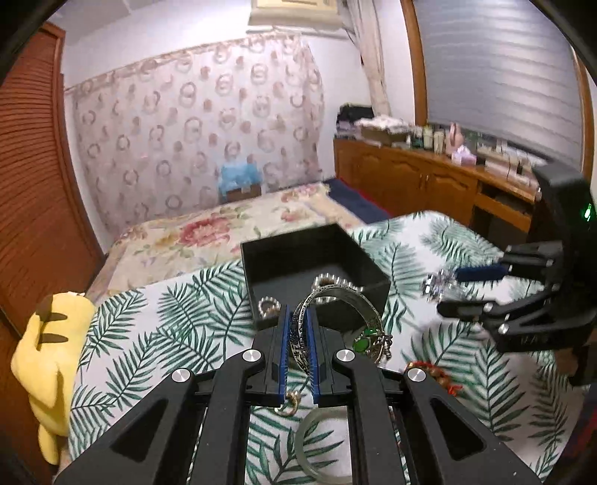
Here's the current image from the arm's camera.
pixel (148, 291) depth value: 29.5 centimeters
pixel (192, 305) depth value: 26.9 centimeters
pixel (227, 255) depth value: 88.0 centimeters
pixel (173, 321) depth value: 24.9 centimeters
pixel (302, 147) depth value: 200.2 centimeters
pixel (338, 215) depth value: 111.0 centimeters
